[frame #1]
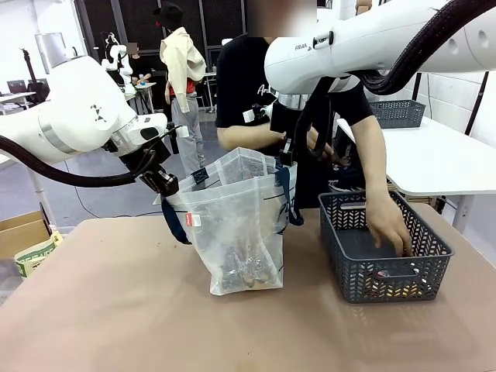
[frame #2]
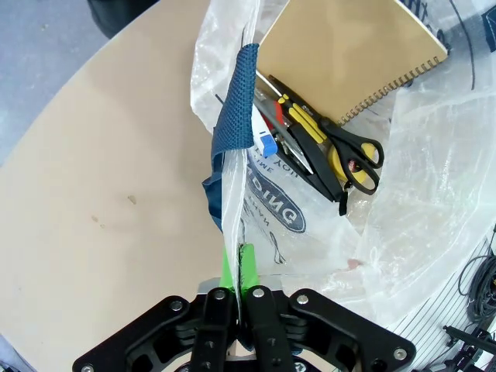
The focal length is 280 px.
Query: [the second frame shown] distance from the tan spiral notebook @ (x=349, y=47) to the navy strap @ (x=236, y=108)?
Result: about 10.7 cm
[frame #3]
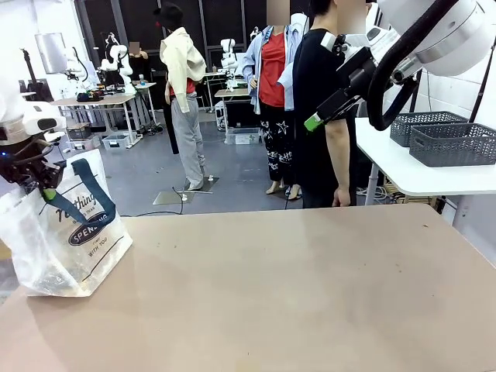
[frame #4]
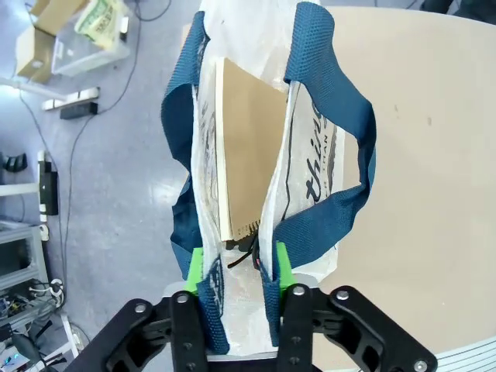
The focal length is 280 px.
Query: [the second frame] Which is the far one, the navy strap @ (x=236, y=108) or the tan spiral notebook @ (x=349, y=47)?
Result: the tan spiral notebook
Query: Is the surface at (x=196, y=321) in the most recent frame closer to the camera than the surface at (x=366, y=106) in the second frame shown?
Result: yep
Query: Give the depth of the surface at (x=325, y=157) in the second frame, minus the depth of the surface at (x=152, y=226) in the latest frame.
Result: -130.4 cm
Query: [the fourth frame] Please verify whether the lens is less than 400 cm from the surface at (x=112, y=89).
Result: yep
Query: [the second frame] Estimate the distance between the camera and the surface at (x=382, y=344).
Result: about 7.7 cm
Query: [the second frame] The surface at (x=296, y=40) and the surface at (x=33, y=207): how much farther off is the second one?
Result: about 13.6 cm
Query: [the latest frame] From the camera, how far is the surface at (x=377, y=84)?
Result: about 36.5 cm
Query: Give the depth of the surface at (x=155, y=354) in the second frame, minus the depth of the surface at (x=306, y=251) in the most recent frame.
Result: -9.6 cm
